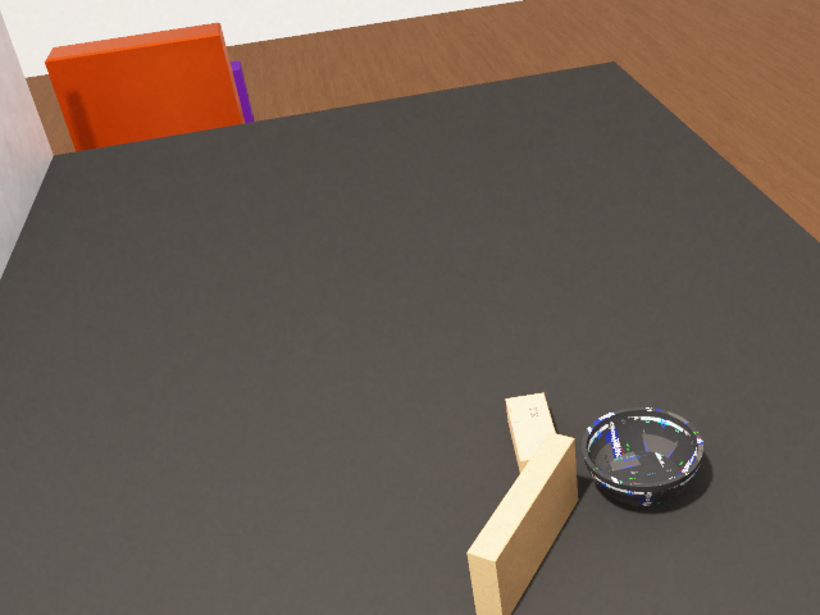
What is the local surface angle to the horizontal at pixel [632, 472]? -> 0 deg.
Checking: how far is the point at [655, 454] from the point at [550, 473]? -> 13.0 cm.
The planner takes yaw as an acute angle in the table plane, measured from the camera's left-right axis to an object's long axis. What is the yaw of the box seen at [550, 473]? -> 59 deg.
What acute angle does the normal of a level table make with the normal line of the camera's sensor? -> 58 deg.
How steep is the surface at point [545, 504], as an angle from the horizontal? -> 90 deg.
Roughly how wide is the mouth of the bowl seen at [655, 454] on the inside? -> 8.7 cm.
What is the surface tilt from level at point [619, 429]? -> 69 deg.
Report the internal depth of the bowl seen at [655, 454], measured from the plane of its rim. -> 3.3 cm.
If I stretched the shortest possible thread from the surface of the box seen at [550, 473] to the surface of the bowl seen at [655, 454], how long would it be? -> 0.8 cm.
